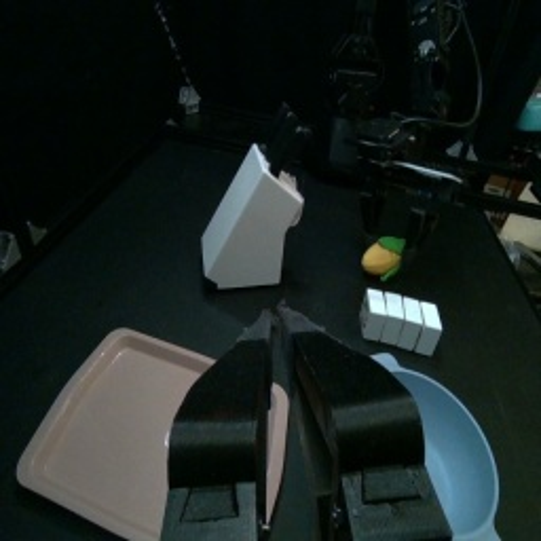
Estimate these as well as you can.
- The spot at pixel (273, 256) closer than 0.2 meters to the lens? (yes/no)
- No.
- how far is the spot at pixel (520, 132) from the spot at pixel (77, 315) in real life
Tell me briefly.
- I'd say 0.612 meters.
- Need depth of the spot at pixel (468, 144) from the camera. Tell me briefly.
- That's 0.514 meters.
- how far away is the spot at pixel (510, 360) from the spot at pixel (13, 113)
Tell me briefly.
- Close to 0.485 meters.
- Need to know if the spot at pixel (510, 360) is further from the camera than the spot at pixel (518, 501). (yes/no)
- Yes.
